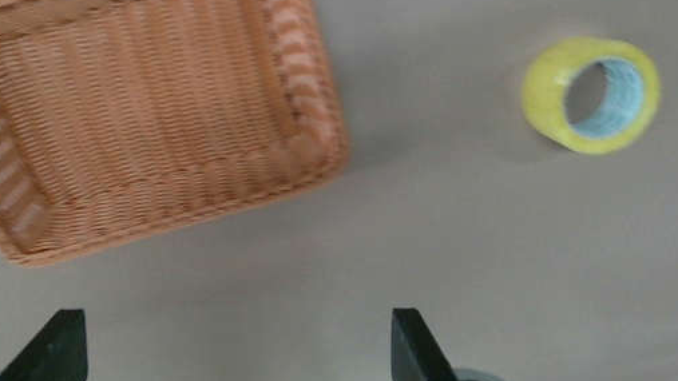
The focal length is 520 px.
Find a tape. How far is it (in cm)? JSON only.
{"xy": [626, 111], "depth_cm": 50.5}
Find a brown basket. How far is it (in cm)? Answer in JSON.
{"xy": [139, 92], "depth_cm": 50.0}
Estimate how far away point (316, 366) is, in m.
0.589
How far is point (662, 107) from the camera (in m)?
0.536
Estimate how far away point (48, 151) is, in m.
0.510
